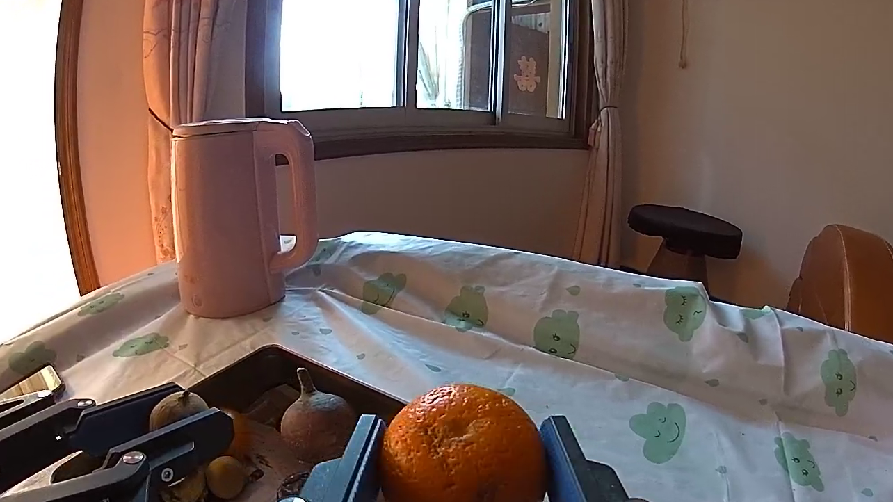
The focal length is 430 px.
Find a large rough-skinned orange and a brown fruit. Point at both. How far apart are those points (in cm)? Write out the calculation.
Large rough-skinned orange: at (464, 468), depth: about 9.4 cm
Brown fruit: at (317, 424), depth: about 23.0 cm
Offset in the image plane: about 8.7 cm
Depth offset = 23.0 - 9.4 = 13.6 cm
Total distance = sqrt(offset in the image plane^2 + depth offset^2) = sqrt(8.7^2 + 13.6^2) = 16.1 cm
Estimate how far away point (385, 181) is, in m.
1.387
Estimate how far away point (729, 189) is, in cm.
196.3
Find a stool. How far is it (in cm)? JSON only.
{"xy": [692, 236], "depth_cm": 172.9}
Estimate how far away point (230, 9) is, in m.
0.734
